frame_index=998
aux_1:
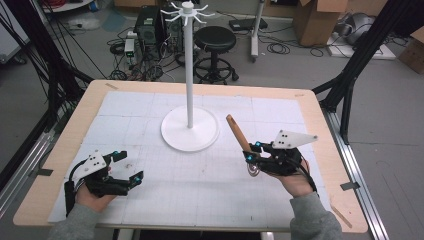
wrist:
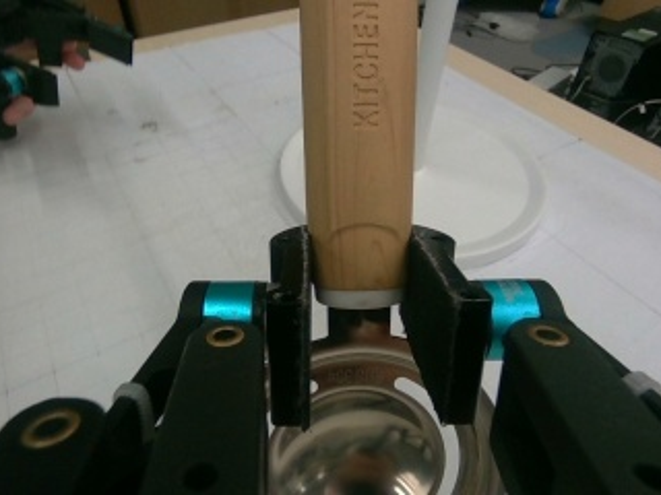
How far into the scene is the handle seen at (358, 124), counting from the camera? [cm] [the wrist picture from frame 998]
9.5

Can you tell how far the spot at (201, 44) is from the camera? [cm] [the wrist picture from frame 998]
55.5

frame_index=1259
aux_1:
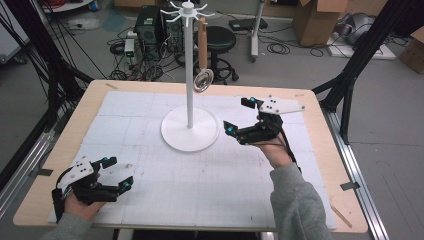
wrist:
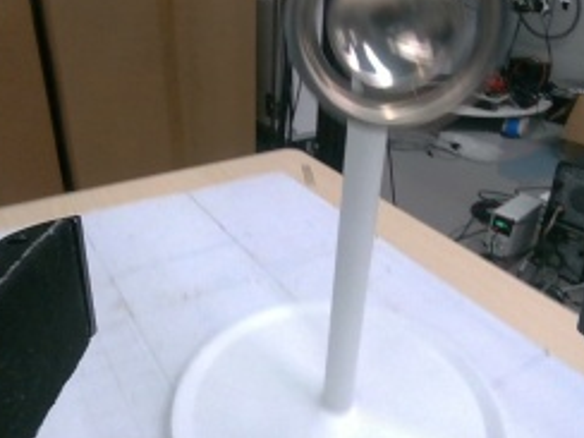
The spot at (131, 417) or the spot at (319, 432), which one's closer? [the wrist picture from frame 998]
spot at (131, 417)

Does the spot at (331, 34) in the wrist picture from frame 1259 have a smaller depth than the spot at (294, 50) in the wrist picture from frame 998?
yes

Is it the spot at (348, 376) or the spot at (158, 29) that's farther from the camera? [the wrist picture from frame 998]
spot at (158, 29)

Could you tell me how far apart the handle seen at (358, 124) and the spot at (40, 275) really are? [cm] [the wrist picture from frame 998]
27.8

